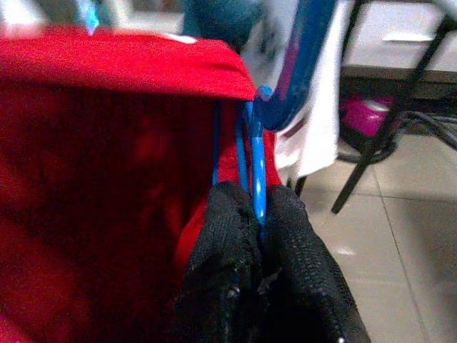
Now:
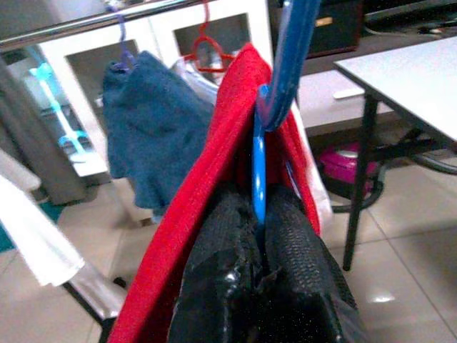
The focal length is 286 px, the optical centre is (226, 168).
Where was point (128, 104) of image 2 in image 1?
out of view
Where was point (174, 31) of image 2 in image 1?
out of view
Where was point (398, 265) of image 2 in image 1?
[383, 221]
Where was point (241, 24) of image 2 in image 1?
out of view
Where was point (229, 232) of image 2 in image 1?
on the gripper
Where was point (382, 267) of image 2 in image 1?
[367, 218]
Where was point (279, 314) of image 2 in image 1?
on the gripper
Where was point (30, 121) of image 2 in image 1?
out of view
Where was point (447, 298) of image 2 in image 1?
[414, 258]
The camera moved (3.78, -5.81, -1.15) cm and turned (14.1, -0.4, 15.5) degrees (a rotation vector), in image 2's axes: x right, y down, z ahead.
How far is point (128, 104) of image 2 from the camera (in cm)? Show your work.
In image 1: out of view, so can't triangulate
Estimated depth ≈ 47.5 cm
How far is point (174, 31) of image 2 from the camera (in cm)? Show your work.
In image 1: out of view, so can't triangulate
Estimated depth ≈ 86.9 cm
